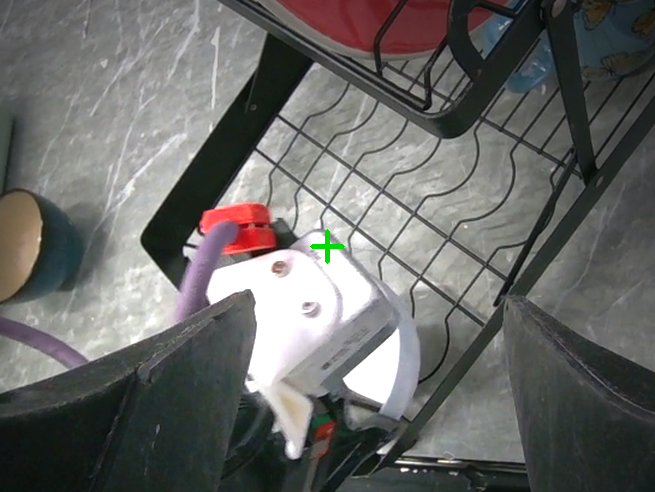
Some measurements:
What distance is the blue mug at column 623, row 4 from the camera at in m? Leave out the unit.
0.268
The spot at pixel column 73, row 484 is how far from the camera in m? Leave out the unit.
0.074
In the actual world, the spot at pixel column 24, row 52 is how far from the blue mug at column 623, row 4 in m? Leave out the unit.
0.784
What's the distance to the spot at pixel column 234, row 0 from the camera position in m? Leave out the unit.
0.219
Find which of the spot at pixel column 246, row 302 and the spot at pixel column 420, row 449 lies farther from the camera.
spot at pixel column 420, row 449
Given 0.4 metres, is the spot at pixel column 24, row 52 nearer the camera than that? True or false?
False.
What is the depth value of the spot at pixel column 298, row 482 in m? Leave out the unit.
0.201
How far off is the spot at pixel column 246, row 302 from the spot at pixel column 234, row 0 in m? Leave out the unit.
0.136
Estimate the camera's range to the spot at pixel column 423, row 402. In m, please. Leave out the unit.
0.390
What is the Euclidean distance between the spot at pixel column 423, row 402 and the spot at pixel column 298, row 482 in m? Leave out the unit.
0.209
